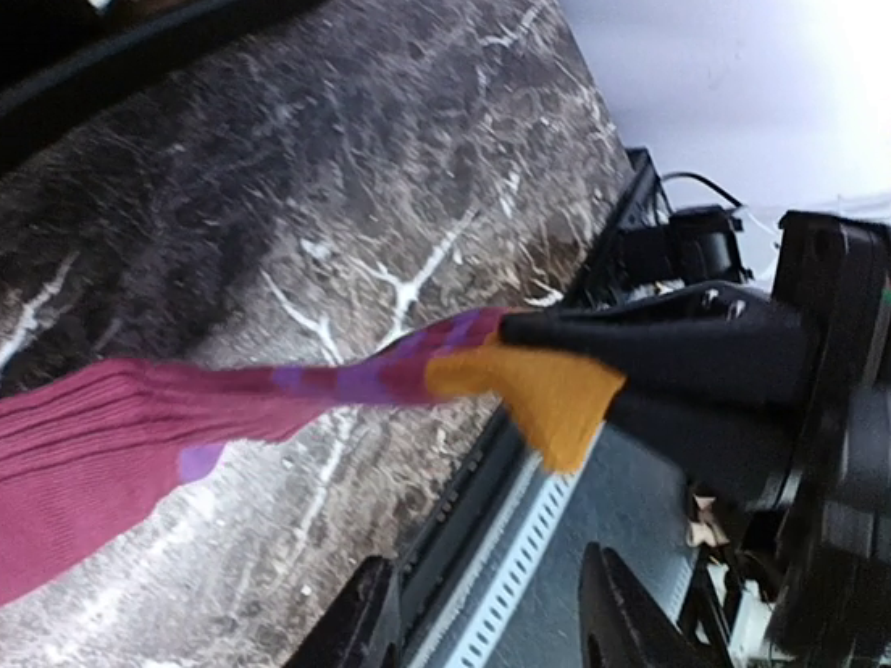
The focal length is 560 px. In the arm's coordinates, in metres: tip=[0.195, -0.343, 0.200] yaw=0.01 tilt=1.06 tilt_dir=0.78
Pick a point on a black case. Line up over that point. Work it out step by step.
Black case: pixel (57, 62)
Spot straight below the gripper: (159, 474)
Offset right in the picture ~ -0.075 m
Offset up in the picture ~ 0.129 m
Picture right, in the arm's axes = (cos(yaw), sin(yaw)) = (cos(0.01), sin(0.01)) = (1.000, 0.010)
Picture up, in the arm's axes = (-sin(yaw), cos(yaw)) = (-0.010, 1.000)
Move = offset right * picture right + offset up * picture up = -0.075 * (1.000, 0.010) + 0.129 * (-0.010, 1.000) = (-0.076, 0.128) m
New position = tip + move = (0.195, -0.343) + (-0.076, 0.128) = (0.119, -0.215) m
Distance to move = sqrt((-0.076)**2 + 0.128**2) = 0.149 m
Lined up before the move (within 0.02 m)? 0.149 >= 0.02, so no
